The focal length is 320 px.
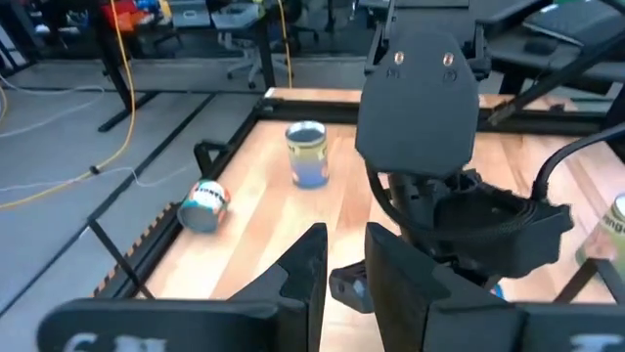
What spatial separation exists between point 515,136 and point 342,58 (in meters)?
3.010

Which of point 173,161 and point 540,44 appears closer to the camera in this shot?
point 540,44

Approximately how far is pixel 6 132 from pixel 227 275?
3.456m

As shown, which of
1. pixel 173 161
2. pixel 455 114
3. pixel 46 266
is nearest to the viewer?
pixel 455 114

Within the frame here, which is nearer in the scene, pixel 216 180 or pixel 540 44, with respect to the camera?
pixel 216 180

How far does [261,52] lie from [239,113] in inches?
23.23

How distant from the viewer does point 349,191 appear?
546 millimetres

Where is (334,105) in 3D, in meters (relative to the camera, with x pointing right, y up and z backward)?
(0.051, 0.169, -0.758)

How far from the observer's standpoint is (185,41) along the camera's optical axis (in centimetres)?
365.9

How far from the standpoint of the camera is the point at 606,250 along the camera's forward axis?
362mm

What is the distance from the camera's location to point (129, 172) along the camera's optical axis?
83.90 inches

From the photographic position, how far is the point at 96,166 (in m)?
2.218

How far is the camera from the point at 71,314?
3.6cm

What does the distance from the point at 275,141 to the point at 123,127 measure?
247.1 cm

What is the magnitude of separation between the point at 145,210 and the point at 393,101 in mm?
1972

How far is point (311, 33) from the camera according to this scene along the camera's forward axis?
3.773 meters

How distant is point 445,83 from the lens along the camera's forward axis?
15.4 cm

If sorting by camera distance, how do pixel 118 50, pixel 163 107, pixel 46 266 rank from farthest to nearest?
1. pixel 163 107
2. pixel 118 50
3. pixel 46 266

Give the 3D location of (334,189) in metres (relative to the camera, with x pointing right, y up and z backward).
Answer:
(0.039, -0.023, -0.554)

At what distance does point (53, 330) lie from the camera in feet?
0.119

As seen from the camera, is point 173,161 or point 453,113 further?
point 173,161

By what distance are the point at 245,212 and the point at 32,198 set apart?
2.234 metres

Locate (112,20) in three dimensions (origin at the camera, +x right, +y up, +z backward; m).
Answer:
(-1.273, 0.995, -2.018)
